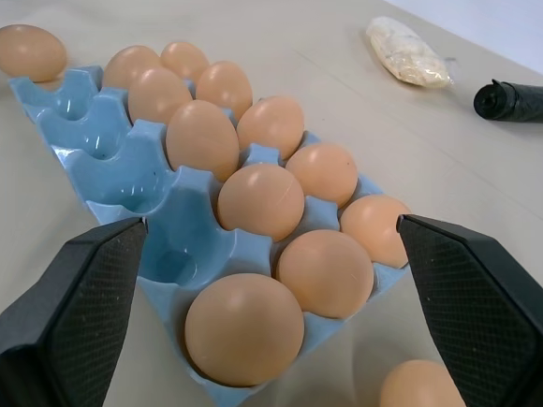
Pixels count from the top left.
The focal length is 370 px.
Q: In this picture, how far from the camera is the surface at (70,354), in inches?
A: 2.3 in
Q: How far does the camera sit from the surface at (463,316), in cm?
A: 7.5 cm
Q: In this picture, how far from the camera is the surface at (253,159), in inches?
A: 8.2 in
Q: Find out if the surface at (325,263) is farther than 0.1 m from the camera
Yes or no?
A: Yes
